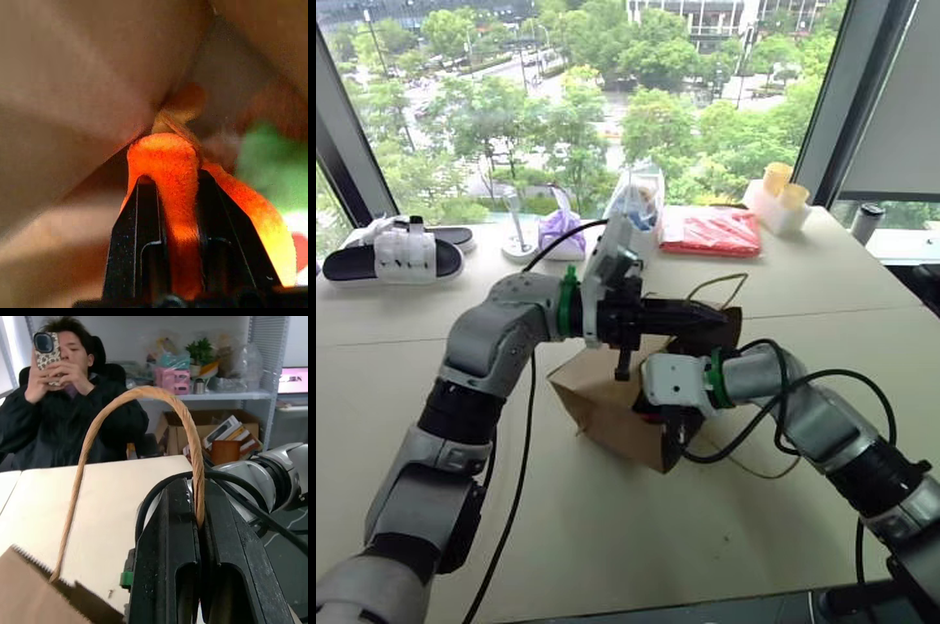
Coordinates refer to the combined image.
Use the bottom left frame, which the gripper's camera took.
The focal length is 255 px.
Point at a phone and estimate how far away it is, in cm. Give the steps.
Position in the image: (48, 354)
Edge pixels: (35, 351), (59, 348)
Apparent size = √((59 - 35)² + (351 - 348)²) = 24 px
Physical size ≈ 7.8 cm
Distance = focal length × physical size / apparent size = 255 × 7.8 / 24 = 82.9 cm
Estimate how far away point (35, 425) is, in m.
0.882
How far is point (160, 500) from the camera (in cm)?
7.7
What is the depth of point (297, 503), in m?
0.276
